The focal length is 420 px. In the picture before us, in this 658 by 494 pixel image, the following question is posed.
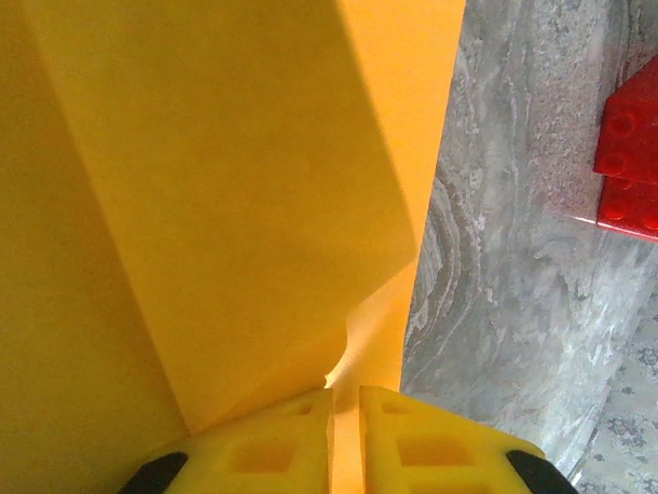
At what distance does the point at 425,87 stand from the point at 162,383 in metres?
0.07

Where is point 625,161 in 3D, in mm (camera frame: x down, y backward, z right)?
(-34, -163, 116)

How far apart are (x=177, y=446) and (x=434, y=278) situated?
0.07 metres

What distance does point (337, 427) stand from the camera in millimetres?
95

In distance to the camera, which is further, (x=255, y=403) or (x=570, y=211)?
(x=570, y=211)

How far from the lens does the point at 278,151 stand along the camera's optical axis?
0.06 m

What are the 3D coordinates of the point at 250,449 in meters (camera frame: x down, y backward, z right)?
(0.033, -0.069, -0.013)

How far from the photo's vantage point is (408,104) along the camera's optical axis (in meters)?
0.08

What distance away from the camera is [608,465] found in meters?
0.61

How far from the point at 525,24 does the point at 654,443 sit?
27.58 inches

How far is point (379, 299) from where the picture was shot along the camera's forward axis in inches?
3.63

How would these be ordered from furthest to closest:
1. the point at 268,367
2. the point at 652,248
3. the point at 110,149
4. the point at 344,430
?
the point at 652,248, the point at 344,430, the point at 268,367, the point at 110,149

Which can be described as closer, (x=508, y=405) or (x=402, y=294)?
(x=402, y=294)

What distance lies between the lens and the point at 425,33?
0.246ft

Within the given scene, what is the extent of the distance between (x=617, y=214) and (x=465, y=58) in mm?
152

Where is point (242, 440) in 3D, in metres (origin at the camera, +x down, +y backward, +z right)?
(0.031, -0.068, -0.014)

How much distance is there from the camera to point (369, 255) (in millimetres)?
85

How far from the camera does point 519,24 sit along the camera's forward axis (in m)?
0.10

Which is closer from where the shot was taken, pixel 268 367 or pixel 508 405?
pixel 268 367

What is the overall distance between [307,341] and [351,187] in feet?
0.10

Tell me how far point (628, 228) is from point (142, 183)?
220 millimetres

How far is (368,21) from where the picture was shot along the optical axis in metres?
0.07

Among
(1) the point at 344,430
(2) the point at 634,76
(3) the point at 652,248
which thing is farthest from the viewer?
(3) the point at 652,248
